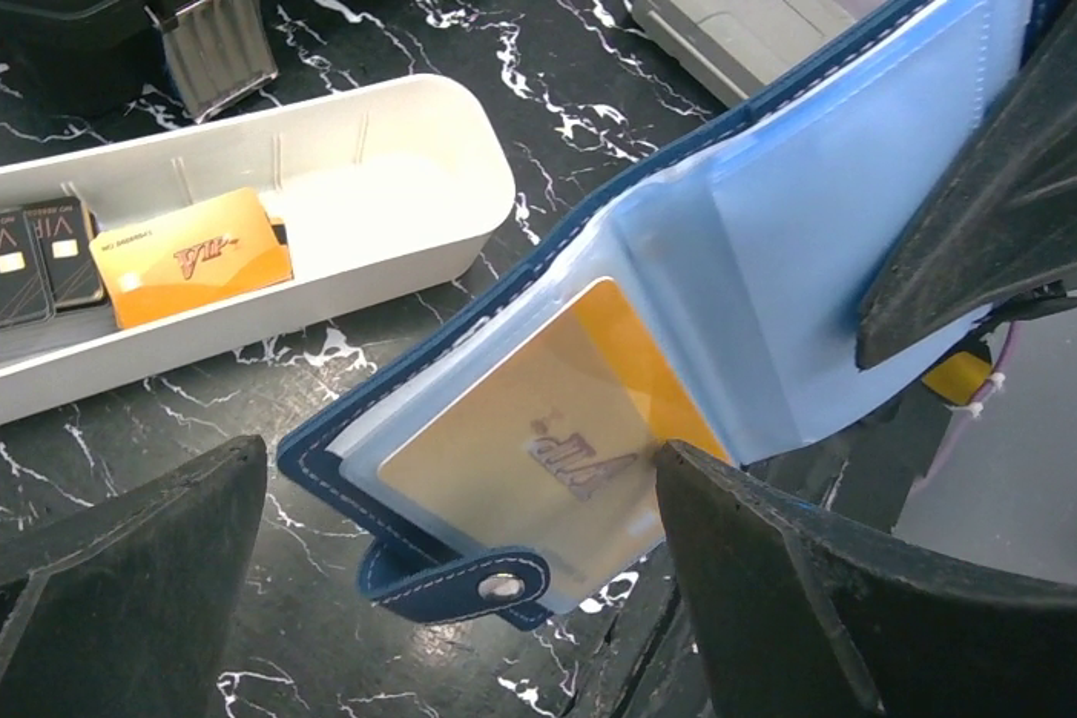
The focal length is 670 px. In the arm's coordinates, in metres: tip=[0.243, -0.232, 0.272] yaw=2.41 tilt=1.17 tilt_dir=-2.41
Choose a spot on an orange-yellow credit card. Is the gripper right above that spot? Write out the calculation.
Orange-yellow credit card: at (526, 468)
Going straight down, the gripper lands at: (457, 453)
Gap right in the image ≈ 0.008 m
Gap up in the image ≈ -0.006 m
Image right, in the arm's axes = (cos(yaw), sin(yaw)) = (cos(2.41), sin(2.41)) = (-0.744, 0.668)
Image up, in the arm's axes = (-sin(yaw), cos(yaw)) = (-0.668, -0.744)
Move = gap right · image right + gap up · image up = 0.008 · (-0.744, 0.668) + (-0.006) · (-0.668, -0.744) = (-0.002, 0.010) m
New position = tip + move = (0.243, -0.232) + (-0.002, 0.010) = (0.241, -0.222) m
Distance to move = √((-0.002)² + 0.010²) = 0.010 m
Lined up (within 0.02 m)? 0.010 < 0.02, so yes
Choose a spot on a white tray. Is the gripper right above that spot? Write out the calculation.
White tray: at (373, 161)
Going straight down, the gripper lands at: (457, 453)
Gap right in the image ≈ 0.000 m
Gap up in the image ≈ 0.232 m
Image right, in the arm's axes = (cos(yaw), sin(yaw)) = (cos(2.41), sin(2.41)) = (-0.744, 0.668)
Image up, in the arm's axes = (-sin(yaw), cos(yaw)) = (-0.668, -0.744)
Move = gap right · image right + gap up · image up = 0.000 · (-0.744, 0.668) + 0.232 · (-0.668, -0.744) = (-0.155, -0.173) m
New position = tip + move = (0.243, -0.232) + (-0.155, -0.173) = (0.088, -0.405) m
Distance to move = √((-0.155)² + (-0.173)²) = 0.232 m
Lined up (within 0.02 m)? 0.232 ≥ 0.02, so no
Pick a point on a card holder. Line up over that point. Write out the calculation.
Card holder: at (740, 237)
Going straight down, the gripper lands at: (457, 453)
Gap right in the image ≈ 0.034 m
Gap up in the image ≈ 0.029 m
Image right, in the arm's axes = (cos(yaw), sin(yaw)) = (cos(2.41), sin(2.41)) = (-0.744, 0.668)
Image up, in the arm's axes = (-sin(yaw), cos(yaw)) = (-0.668, -0.744)
Move = gap right · image right + gap up · image up = 0.034 · (-0.744, 0.668) + 0.029 · (-0.668, -0.744) = (-0.045, 0.001) m
New position = tip + move = (0.243, -0.232) + (-0.045, 0.001) = (0.198, -0.231) m
Distance to move = √((-0.045)² + 0.001²) = 0.045 m
Lined up before moving (within 0.02 m)? 0.045 ≥ 0.02, so no
